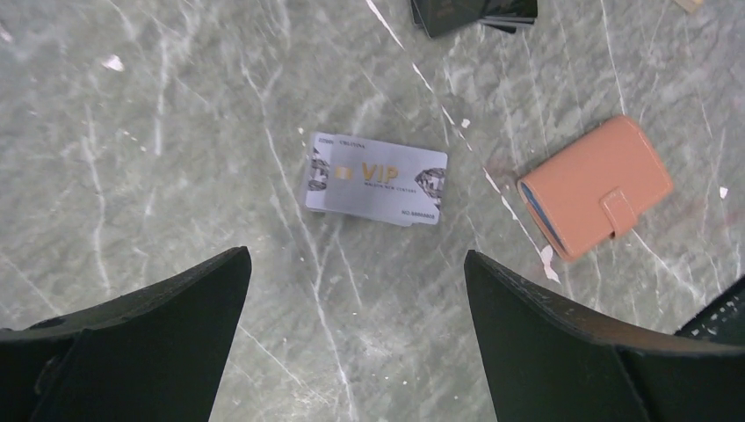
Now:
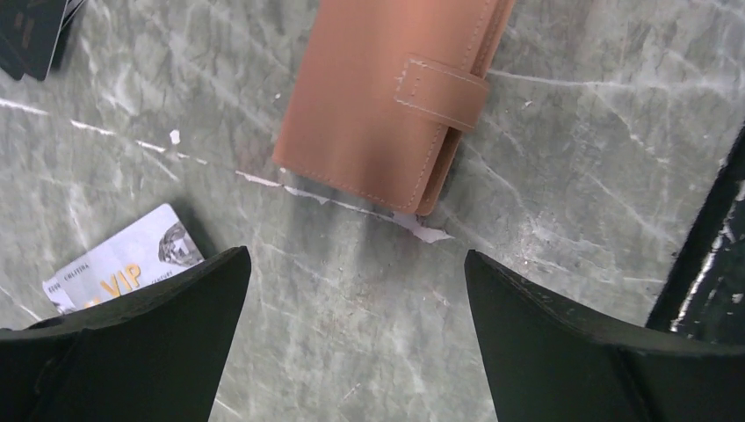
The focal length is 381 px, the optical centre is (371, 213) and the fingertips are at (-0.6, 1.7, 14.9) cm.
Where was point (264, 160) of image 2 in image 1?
[502, 174]
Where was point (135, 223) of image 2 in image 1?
[415, 148]
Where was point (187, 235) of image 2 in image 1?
[443, 179]
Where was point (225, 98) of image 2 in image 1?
[506, 129]
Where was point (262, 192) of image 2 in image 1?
[488, 188]
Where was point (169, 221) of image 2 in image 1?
[439, 164]
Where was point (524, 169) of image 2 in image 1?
[609, 273]
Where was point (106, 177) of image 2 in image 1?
[406, 107]
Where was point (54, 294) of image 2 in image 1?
[321, 144]
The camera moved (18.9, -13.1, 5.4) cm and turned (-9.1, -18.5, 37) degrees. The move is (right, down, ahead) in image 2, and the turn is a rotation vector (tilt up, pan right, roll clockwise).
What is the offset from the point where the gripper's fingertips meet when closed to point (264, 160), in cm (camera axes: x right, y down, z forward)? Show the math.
Match in image 1: (502, 174)
Lens distortion: small
With the camera's turn undone = (502, 174) rotated by (9.1, 18.5, -37) degrees = (577, -29)
Parallax in x = 577 - 264 = 313 px
Pixels from centre = 577 - 371 = 206 px
Depth = (focal length * move right - pixels from centre * move ahead) / parallax = (381 * 18.9 - 206 * 5.4) / 313 = (7200.9 - 1112.4) / 313 = 6088.5 / 313 = 19.5 cm
Right of the camera = (x - centre x) * depth / focal length = (264 - 371) * 19.5 / 381 = -5.5 cm
Down from the camera = (y - centre y) * depth / focal length = (160 - 213) * 19.5 / 381 = -2.7 cm
Offset = (right, down, depth) - fingertips = (-5.5, -2.7, 19.5) - (-0.6, 1.7, 14.9) = (-4.9, -4.4, 4.6) cm
Would the fingertips close on that exact spot? no
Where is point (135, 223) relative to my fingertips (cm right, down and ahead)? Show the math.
Match in image 1: (415, 148)
Lens distortion: small
With the camera's turn undone = (415, 148) rotated by (9.1, 18.5, -37) degrees = (468, 23)
Parallax in x = 468 - 135 = 333 px
Pixels from centre = 468 - 371 = 97 px
Depth = (focal length * move right - pixels from centre * move ahead) / parallax = (381 * 18.9 - 97 * 5.4) / 333 = (7200.9 - 523.8) / 333 = 6677.1 / 333 = 20.1 cm
Right of the camera ≈ -12.6 cm
Down from the camera ≈ 0.6 cm
Offset = (right, down, depth) - fingertips = (-12.6, 0.6, 20.1) - (-0.6, 1.7, 14.9) = (-12.0, -1.1, 5.2) cm
Would the fingertips close on that exact spot? no
